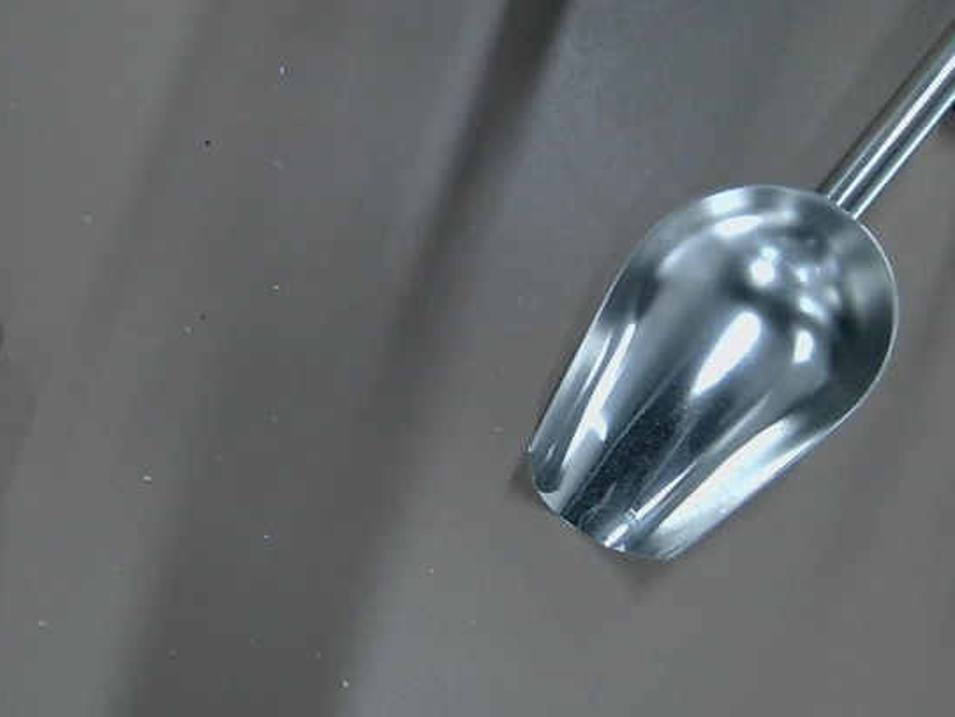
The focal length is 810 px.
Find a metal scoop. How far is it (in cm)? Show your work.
Pixel: (740, 333)
Edges: (698, 200), (860, 399)
Span in pixels = √((860 - 698)² + (399 - 200)²) = 257 px
True span ≈ 9.3 cm
Distance = focal length × true span / span in pixels = 810 × 9.3 / 257 = 29.3 cm
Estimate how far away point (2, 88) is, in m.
0.347
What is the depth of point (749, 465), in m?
0.304
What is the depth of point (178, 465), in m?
0.339
